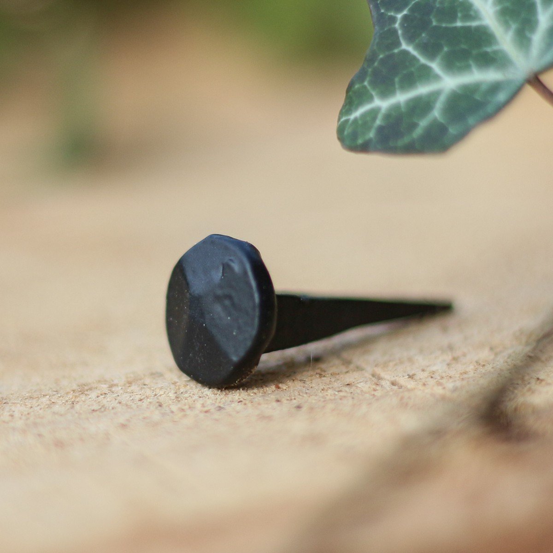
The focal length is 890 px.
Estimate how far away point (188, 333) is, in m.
0.087
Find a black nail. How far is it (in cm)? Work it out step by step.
Location: (250, 309)
Edges: (168, 312), (451, 307)
Size in pixels = √((451 − 168)² + (312 − 307)²) = 283 px
Physical size ≈ 2.7 cm
Depth = focal length × physical size / size in pixels = 890 × 2.7 / 283 = 8.5 cm
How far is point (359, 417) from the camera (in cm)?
7.7
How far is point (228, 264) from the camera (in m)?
0.083
